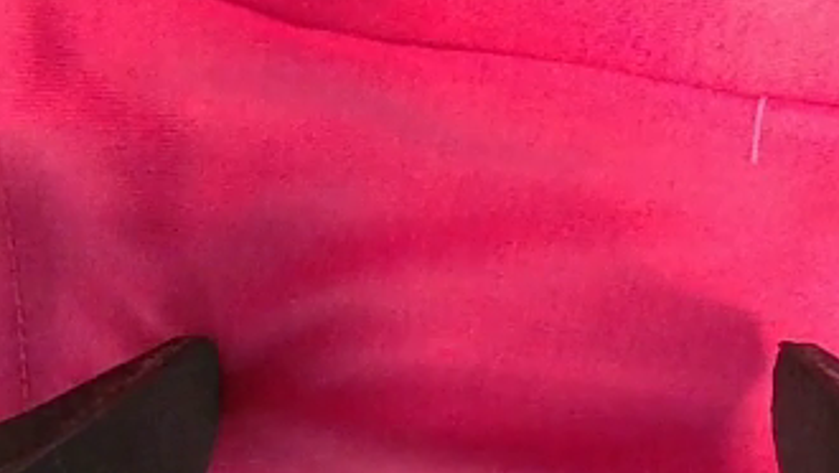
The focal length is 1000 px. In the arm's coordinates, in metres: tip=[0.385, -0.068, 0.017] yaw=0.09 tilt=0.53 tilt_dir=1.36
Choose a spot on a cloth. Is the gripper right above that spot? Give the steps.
Cloth: at (502, 31)
Going straight down, the gripper lands at: (488, 363)
Error right in the picture ~ 0.002 m
Error up in the picture ~ 0.049 m
Picture right, in the arm's axes = (cos(yaw), sin(yaw)) = (cos(0.09), sin(0.09)) = (0.996, 0.090)
Picture up, in the arm's axes = (-sin(yaw), cos(yaw)) = (-0.090, 0.996)
Move = error right * picture right + error up * picture up = 0.002 * (0.996, 0.090) + 0.049 * (-0.090, 0.996) = (-0.002, 0.049) m
Goal = tip + move = (0.385, -0.068) + (-0.002, 0.049) = (0.383, -0.019) m
Length of the move = sqrt((-0.002)**2 + 0.049**2) = 0.049 m
Lined up (within 0.02 m)? 0.049 >= 0.02, so no
